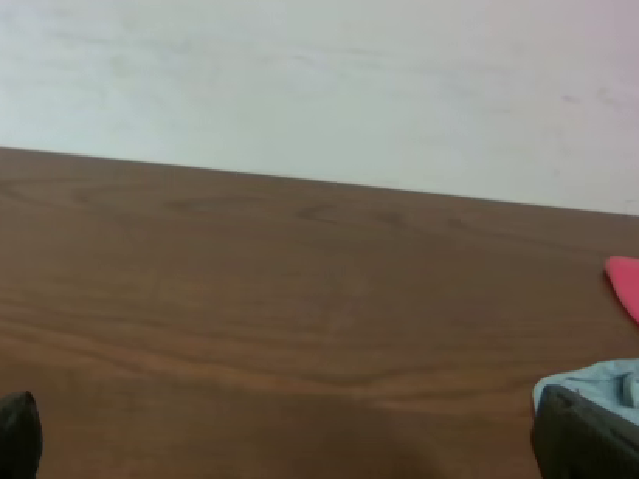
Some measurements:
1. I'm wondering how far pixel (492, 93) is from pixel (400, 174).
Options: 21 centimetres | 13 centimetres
13 centimetres
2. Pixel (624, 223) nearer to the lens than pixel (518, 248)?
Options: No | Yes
No
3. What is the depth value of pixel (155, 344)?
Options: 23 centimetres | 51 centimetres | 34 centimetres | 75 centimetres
34 centimetres
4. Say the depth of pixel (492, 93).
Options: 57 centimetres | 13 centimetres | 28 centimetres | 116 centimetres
57 centimetres
